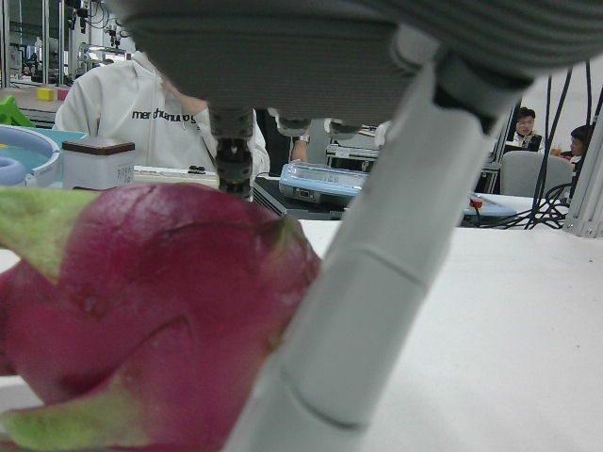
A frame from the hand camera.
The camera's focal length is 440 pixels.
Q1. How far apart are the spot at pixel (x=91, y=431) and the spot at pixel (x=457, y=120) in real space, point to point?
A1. 0.123m

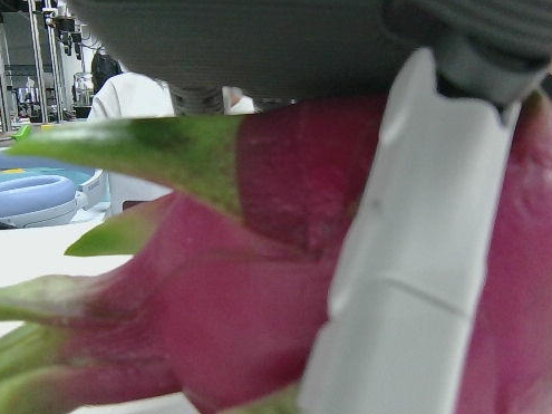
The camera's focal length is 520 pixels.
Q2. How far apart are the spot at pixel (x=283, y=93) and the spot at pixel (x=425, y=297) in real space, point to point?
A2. 0.054m

